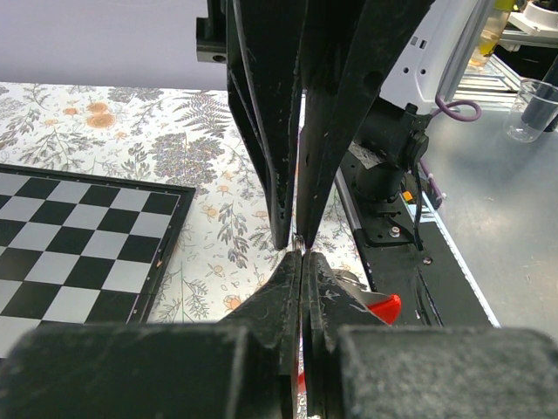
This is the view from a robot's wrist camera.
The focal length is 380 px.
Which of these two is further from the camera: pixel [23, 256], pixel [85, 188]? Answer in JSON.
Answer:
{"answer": "pixel [85, 188]"}
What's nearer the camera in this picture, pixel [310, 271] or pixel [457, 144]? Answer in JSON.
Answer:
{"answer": "pixel [310, 271]"}
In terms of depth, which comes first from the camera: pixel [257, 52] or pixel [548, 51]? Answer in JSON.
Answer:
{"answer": "pixel [257, 52]"}
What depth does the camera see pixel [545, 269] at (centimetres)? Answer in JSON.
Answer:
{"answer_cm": 45.0}
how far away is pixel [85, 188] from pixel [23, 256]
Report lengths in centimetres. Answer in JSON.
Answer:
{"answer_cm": 10.6}
